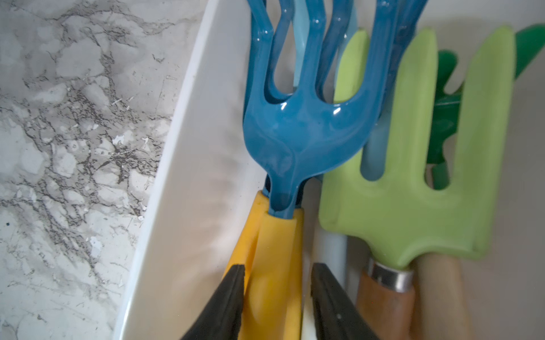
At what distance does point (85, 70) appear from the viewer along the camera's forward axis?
185mm

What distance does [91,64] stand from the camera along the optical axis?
18.5 centimetres

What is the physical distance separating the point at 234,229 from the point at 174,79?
13.2cm

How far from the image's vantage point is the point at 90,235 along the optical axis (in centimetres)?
16.7

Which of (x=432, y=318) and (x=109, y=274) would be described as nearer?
(x=432, y=318)

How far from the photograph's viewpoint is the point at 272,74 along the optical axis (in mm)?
108

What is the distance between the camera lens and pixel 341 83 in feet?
0.302

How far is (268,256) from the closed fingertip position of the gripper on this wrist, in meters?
0.019

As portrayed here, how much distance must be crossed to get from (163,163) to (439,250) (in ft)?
0.411

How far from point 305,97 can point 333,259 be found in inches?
2.99

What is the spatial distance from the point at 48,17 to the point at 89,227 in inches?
8.35

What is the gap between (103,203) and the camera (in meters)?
0.168

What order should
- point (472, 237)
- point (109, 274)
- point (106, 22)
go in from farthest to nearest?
point (106, 22) → point (109, 274) → point (472, 237)

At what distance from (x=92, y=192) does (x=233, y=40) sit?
177 millimetres

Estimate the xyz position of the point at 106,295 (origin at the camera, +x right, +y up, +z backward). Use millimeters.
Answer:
(-140, -99, -159)

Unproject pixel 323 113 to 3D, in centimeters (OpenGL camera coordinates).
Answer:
(2.4, 2.5, -9.0)

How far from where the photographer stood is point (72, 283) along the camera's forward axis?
166 mm

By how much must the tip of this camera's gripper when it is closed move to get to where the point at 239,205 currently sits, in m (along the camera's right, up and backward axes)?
(-0.027, 0.025, -0.050)

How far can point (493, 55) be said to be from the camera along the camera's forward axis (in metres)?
0.077

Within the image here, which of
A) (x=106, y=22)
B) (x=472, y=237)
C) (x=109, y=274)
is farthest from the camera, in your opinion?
(x=106, y=22)

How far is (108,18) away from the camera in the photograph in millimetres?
186

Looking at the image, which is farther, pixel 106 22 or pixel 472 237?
pixel 106 22

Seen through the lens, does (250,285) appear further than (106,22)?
No

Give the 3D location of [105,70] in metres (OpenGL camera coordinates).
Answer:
(-0.161, 0.088, -0.181)

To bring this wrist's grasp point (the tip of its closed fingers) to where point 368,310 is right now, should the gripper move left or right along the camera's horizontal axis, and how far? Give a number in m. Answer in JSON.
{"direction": "right", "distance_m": 0.042}

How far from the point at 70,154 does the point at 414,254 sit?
0.897 ft

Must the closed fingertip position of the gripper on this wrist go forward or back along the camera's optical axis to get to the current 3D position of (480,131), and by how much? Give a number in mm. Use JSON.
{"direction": "back", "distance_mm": 17}
